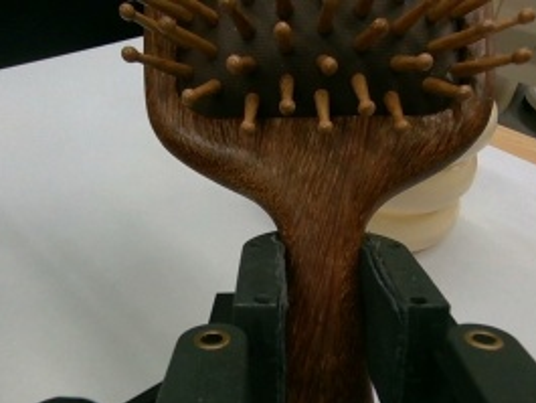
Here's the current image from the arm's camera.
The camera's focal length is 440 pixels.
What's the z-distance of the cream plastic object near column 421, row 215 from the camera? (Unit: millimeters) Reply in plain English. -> Somewhere near 267 mm.
